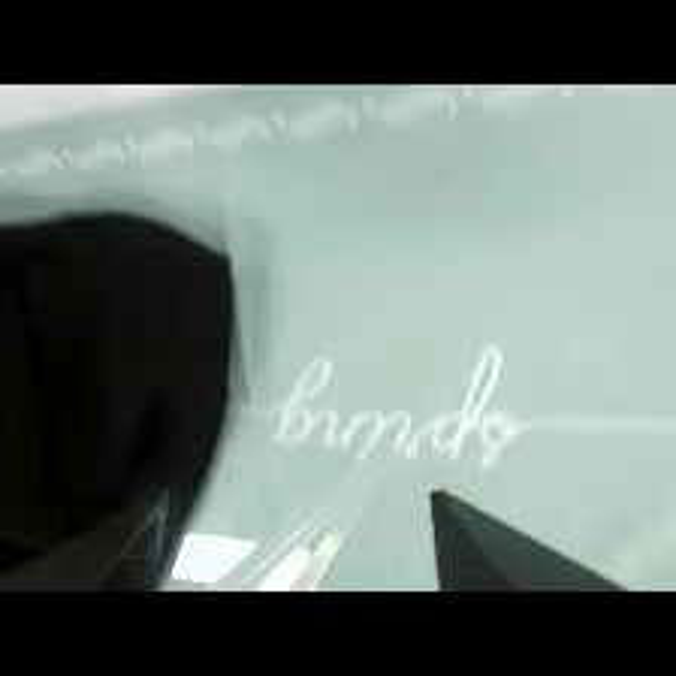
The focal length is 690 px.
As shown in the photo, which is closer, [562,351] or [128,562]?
[128,562]

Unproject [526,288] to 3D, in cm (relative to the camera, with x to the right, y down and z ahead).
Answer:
(8.1, -3.0, 24.1)

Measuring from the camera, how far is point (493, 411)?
25.9cm

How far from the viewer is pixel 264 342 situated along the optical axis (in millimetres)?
297

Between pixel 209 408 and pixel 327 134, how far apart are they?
0.133 m

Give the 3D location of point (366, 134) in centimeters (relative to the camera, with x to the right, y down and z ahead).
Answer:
(2.7, -8.8, 25.1)

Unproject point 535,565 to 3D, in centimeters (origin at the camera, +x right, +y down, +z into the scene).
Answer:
(5.0, 3.9, 14.3)

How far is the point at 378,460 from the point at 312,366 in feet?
0.157

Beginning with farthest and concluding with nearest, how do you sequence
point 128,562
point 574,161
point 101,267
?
1. point 101,267
2. point 574,161
3. point 128,562

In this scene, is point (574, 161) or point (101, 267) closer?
point (574, 161)

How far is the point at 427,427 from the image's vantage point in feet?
0.896

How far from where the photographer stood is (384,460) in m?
0.286

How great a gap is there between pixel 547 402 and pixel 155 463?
0.601ft

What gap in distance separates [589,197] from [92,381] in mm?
233

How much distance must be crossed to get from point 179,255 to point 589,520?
19.8 cm

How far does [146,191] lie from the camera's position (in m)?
0.305

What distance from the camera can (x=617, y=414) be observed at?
238 mm

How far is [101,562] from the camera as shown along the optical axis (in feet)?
0.477

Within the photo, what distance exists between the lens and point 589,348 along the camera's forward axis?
0.236 metres

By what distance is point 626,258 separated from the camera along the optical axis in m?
0.223

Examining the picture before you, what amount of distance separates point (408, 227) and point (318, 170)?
42mm

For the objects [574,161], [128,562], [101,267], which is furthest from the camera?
[101,267]
